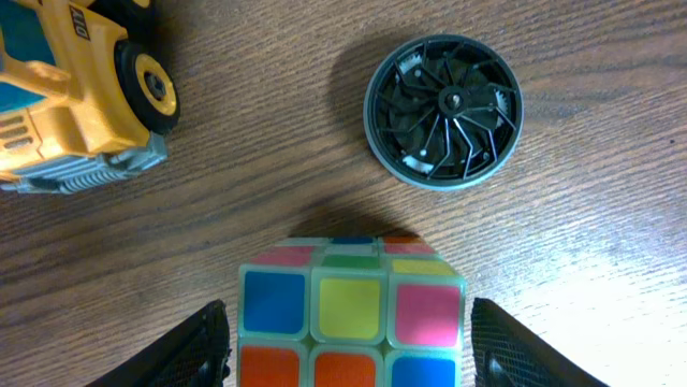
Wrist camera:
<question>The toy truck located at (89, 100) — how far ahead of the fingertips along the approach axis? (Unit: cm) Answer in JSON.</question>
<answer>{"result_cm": 3.3}</answer>
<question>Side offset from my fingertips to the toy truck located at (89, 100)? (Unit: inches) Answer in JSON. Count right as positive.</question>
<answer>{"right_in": -3.0}</answer>
